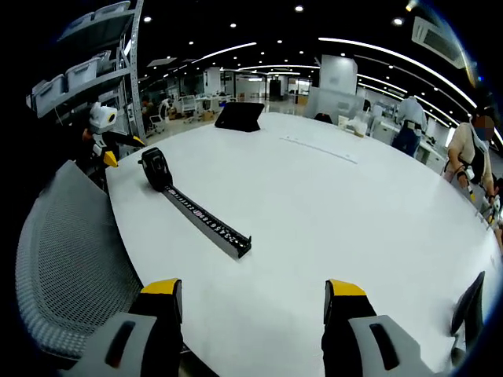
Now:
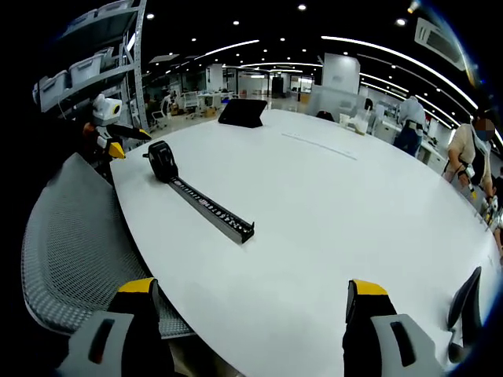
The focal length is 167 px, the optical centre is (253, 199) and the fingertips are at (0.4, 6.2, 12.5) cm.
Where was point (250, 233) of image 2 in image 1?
[247, 248]
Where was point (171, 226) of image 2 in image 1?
[165, 239]
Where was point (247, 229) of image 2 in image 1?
[244, 243]
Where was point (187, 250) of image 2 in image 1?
[181, 266]
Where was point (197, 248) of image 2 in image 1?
[191, 263]
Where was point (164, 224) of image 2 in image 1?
[158, 236]
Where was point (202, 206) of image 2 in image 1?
[196, 218]
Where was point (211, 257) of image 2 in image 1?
[205, 273]
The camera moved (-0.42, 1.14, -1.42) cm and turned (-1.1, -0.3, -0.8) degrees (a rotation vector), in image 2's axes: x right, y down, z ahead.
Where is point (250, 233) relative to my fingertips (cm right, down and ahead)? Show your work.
Same point in image 1: (247, 248)
Lens distortion: too large to triangulate
Estimated depth ≈ 22.9 cm
Right of the camera = (x − centre x) × depth ÷ focal length = (250 − 253) × 22.9 ÷ 167 = -0.4 cm
Down from the camera = (y − centre y) × depth ÷ focal length = (233 − 199) × 22.9 ÷ 167 = 4.7 cm
From the fingertips = (right, down, depth) − fingertips = (-0.4, 4.7, 22.9) − (0.4, 6.2, 12.5) = (-0.8, -1.5, 10.4) cm
Is that point where the fingertips would close? no
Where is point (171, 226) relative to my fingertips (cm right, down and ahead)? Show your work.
Same point in image 1: (165, 239)
Lens distortion: too large to triangulate
Estimated depth ≈ 24.1 cm
Right of the camera ≈ -13.0 cm
Down from the camera ≈ 4.3 cm
From the fingertips = (right, down, depth) − fingertips = (-13.0, 4.3, 24.1) − (0.4, 6.2, 12.5) = (-13.4, -1.9, 11.6) cm
Is that point where the fingertips would close? no
